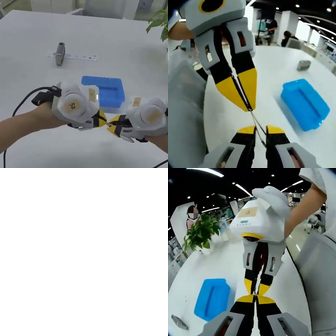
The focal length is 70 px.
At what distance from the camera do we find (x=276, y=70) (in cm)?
37.4

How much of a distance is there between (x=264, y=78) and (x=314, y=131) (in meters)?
0.29

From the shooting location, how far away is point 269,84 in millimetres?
291

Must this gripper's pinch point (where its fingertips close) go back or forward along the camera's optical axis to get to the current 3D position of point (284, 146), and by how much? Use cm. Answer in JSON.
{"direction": "back", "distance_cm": 7.4}

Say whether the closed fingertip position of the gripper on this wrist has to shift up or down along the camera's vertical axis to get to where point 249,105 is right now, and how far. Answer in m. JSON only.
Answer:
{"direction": "up", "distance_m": 0.045}

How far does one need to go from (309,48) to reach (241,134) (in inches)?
151.81

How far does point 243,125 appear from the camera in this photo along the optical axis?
17.4 cm

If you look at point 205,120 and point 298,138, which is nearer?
point 298,138

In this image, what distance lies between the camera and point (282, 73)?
1.164 feet

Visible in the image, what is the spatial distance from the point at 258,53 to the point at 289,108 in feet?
1.56

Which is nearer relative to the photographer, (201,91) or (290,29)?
(201,91)

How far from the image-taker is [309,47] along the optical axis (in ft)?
7.46

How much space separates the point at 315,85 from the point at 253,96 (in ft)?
1.29

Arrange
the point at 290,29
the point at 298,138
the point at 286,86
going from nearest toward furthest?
the point at 298,138 → the point at 286,86 → the point at 290,29

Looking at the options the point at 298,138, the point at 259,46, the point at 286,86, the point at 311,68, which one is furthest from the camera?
the point at 259,46

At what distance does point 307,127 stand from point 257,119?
0.471 ft

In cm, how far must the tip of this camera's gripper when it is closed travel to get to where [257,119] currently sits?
7.3

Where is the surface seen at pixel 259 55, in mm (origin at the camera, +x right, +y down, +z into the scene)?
(52, -216, 524)

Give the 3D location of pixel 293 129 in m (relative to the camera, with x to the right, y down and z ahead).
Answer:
(0.115, 0.128, 0.156)

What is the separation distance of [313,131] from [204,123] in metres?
0.34

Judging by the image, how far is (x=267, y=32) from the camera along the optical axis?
208.3 centimetres

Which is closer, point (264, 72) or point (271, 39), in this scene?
point (264, 72)

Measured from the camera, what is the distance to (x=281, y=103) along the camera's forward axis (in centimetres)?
22.4

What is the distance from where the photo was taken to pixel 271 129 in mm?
83

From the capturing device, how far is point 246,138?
65 millimetres

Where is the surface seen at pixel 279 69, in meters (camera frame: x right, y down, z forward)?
(0.147, -0.084, 0.384)

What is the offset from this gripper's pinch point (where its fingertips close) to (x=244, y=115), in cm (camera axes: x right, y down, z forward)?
(-4.1, 1.7, 7.8)
